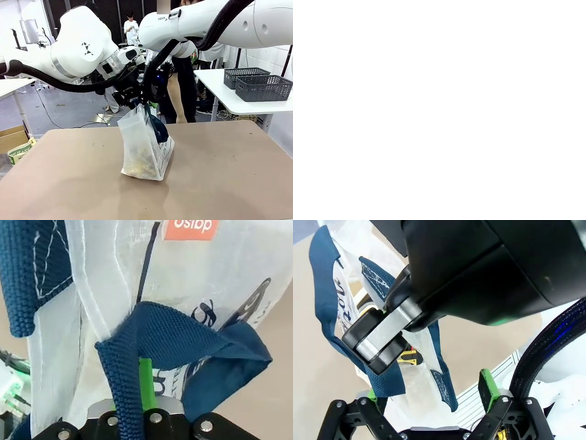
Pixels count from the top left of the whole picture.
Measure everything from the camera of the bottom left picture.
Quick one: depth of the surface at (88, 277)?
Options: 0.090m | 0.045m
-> 0.090m
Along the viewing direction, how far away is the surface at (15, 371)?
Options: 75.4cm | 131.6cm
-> 75.4cm
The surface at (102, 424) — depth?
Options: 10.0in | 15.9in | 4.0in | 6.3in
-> 4.0in
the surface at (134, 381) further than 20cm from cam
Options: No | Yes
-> No
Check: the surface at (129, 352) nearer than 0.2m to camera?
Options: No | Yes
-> Yes
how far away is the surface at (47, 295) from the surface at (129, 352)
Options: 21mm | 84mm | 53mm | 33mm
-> 33mm
